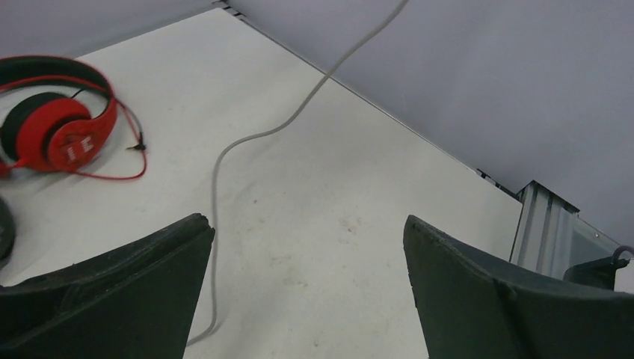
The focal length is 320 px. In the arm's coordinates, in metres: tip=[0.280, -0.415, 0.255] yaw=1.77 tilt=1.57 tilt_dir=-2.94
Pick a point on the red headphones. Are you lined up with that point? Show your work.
Red headphones: at (54, 138)
Going straight down, the gripper lands at: (248, 342)
Error right in the image ~ -0.228 m
Error up in the image ~ 0.155 m
Image right, in the arm's axes = (cos(yaw), sin(yaw)) = (cos(1.77), sin(1.77)) = (-0.198, 0.980)
Image up, in the arm's axes = (-sin(yaw), cos(yaw)) = (-0.980, -0.198)
Move = error right * image right + error up * image up = -0.228 * (-0.198, 0.980) + 0.155 * (-0.980, -0.198) = (-0.107, -0.254) m
Target = tip + move = (0.280, -0.415) + (-0.107, -0.254) = (0.173, -0.669) m
Distance to move = sqrt((-0.107)**2 + (-0.254)**2) = 0.276 m
Lined up (within 0.02 m)? 0.276 >= 0.02, so no
